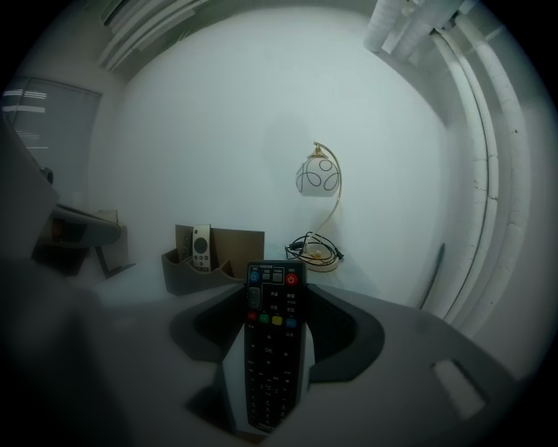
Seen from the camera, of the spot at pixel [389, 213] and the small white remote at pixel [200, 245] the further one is the spot at pixel [389, 213].
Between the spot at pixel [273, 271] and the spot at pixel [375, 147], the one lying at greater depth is the spot at pixel [375, 147].
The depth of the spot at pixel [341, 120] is 49.6 centimeters.
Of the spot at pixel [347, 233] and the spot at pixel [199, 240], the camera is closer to the spot at pixel [199, 240].
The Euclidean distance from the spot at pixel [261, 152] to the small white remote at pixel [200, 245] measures 50.9 centimeters.
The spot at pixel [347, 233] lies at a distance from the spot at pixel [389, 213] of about 24.3 centimeters.
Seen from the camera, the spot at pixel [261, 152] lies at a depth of 58.3 centimeters.
